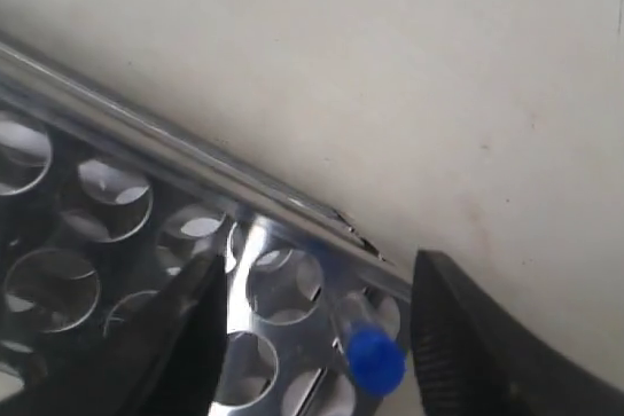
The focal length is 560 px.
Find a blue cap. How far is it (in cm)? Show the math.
Pixel: (376, 360)
Endpoints: (351, 338), (399, 386)
Span in the image = sqrt((399 - 351)^2 + (386 - 338)^2) = 68 px
Physical span ≈ 1.5 cm
Depth = focal length * physical span / span in the image = 560 * 1.5 / 68 = 12.4 cm
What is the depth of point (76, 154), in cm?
13.8
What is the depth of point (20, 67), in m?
0.14
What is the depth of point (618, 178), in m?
0.29
